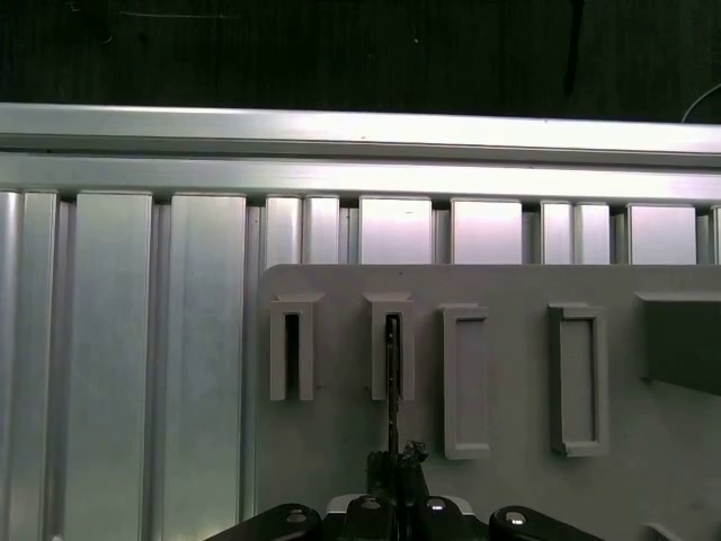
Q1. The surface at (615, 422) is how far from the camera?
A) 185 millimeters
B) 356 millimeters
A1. A

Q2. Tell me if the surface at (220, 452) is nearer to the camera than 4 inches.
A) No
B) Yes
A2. A

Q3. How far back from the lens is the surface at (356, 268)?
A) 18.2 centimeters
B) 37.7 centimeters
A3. A

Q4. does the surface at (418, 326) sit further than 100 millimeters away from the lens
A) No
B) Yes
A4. B

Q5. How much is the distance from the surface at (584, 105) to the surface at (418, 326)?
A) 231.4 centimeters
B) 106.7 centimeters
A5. B

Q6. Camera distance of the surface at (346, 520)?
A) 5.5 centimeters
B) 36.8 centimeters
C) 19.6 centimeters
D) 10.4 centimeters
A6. D

